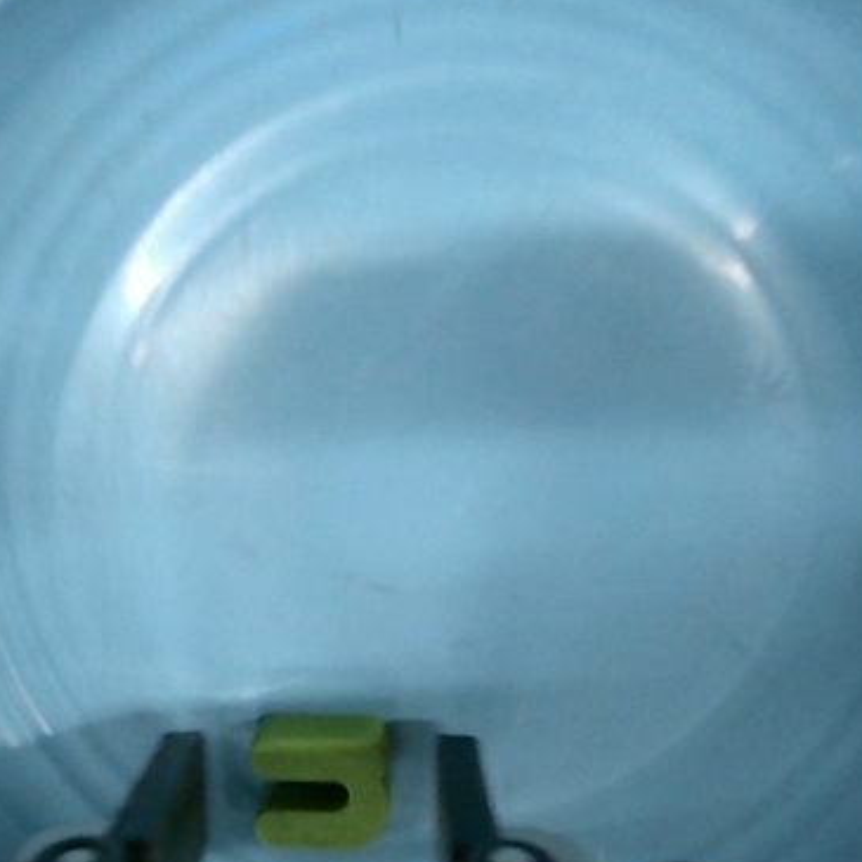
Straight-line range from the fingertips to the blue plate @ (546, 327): 0.095 metres.
